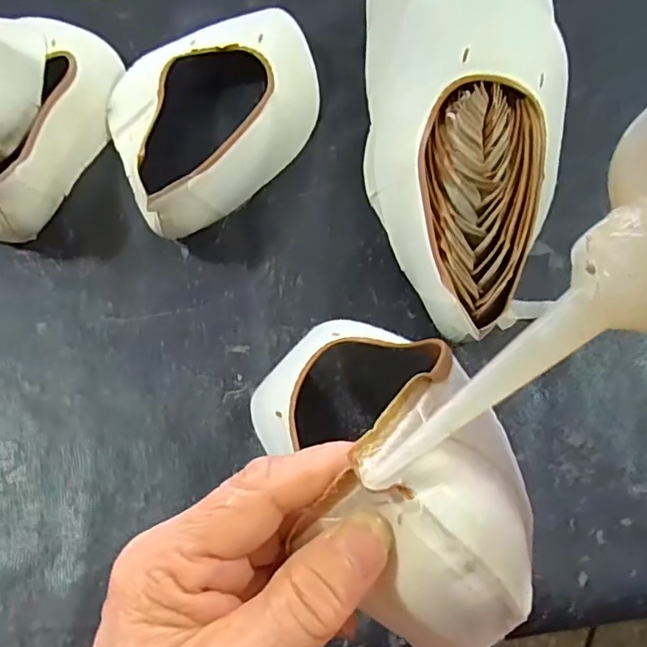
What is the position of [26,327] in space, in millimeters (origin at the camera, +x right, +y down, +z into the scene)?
(-207, 3, 409)

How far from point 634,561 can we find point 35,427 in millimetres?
383

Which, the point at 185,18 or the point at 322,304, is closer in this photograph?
the point at 322,304

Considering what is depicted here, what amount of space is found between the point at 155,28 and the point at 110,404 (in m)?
0.345

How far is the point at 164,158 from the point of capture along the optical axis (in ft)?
1.554

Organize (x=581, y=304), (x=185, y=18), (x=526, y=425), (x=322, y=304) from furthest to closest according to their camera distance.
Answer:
(x=185, y=18)
(x=322, y=304)
(x=526, y=425)
(x=581, y=304)

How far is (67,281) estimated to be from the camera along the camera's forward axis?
1.390 ft

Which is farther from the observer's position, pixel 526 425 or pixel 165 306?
pixel 165 306

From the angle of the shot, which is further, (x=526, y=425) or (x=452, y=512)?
(x=526, y=425)

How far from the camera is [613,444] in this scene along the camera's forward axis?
365mm

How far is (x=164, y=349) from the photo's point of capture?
401 millimetres

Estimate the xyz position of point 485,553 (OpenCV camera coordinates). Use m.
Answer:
(0.043, 0.061, 0.150)

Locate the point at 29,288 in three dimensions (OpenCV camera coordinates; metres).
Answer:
(-0.210, -0.024, 0.421)

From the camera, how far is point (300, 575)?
0.142m

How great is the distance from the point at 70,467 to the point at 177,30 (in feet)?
1.266

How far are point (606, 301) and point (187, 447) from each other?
29.8cm

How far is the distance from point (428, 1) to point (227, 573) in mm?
418

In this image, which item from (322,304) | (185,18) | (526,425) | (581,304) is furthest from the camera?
(185,18)

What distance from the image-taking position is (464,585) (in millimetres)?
147

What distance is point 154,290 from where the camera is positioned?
16.58 inches

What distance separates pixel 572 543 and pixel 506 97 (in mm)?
281

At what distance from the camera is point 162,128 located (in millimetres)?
477

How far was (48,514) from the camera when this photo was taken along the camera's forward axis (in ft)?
1.171
